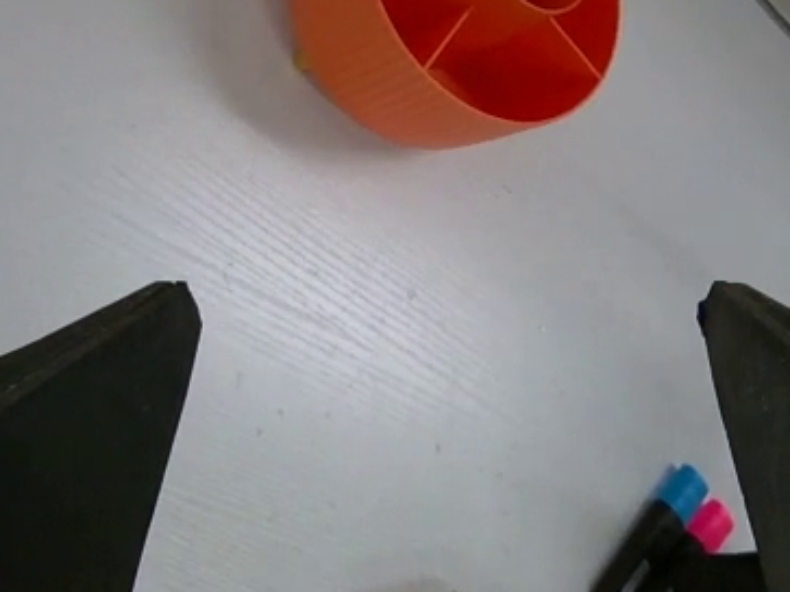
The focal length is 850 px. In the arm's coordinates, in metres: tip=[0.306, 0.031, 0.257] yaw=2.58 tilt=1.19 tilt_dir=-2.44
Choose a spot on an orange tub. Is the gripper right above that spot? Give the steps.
Orange tub: pixel (464, 42)
Spot straight below the gripper: (100, 344)
Offset right in the picture ≈ 0.131 m
Offset up in the picture ≈ 0.138 m
Picture right, in the arm's axes = (cos(yaw), sin(yaw)) = (cos(2.58), sin(2.58)) = (-0.846, 0.533)
Picture up, in the arm's axes = (-sin(yaw), cos(yaw)) = (-0.533, -0.846)
Move = offset right × picture right + offset up × picture up = 0.131 × (-0.846, 0.533) + 0.138 × (-0.533, -0.846) = (-0.184, -0.047) m
Target = tip + move = (0.306, 0.031) + (-0.184, -0.047) = (0.122, -0.016) m
Distance to move = √((-0.184)² + (-0.047)²) = 0.190 m
Lined up (within 0.02 m)? 0.190 ≥ 0.02, so no
